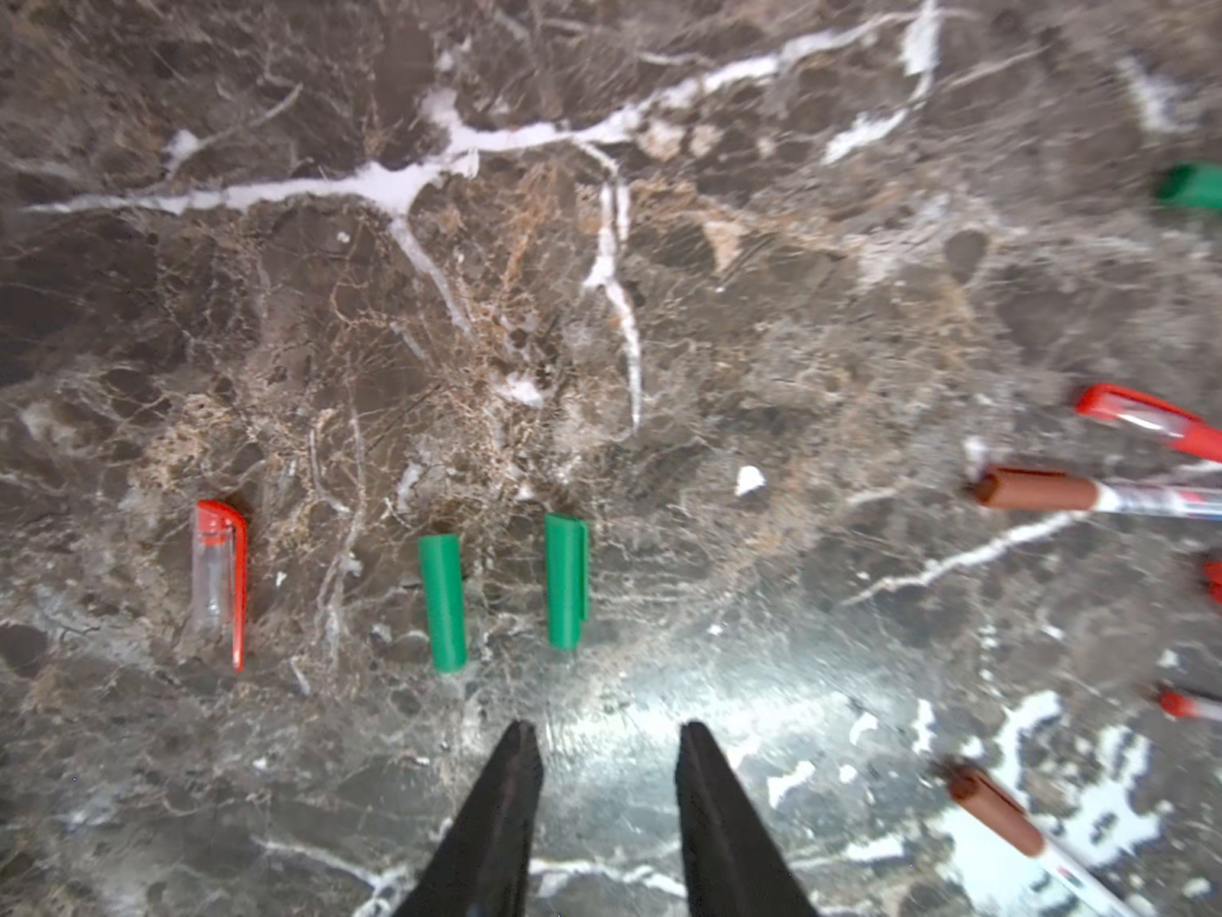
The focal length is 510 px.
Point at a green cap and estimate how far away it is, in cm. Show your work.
Location: (442, 603)
Edges: (437, 534), (452, 673)
Apparent size = sqrt((452 - 437)**2 + (673 - 534)**2) = 140 px
Real size ~ 4.2 cm
Depth = focal length * real size / apparent size = 510 * 4.2 / 140 = 15.3 cm
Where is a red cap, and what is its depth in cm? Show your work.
Location: (219, 584)
Edges: (217, 644), (221, 502)
Apparent size = sqrt((221 - 217)**2 + (644 - 502)**2) = 142 px
Real size ~ 4.6 cm
Depth = focal length * real size / apparent size = 510 * 4.6 / 142 = 16.5 cm
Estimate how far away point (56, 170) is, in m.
0.146
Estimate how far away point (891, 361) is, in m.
0.177
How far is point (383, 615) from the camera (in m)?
0.172
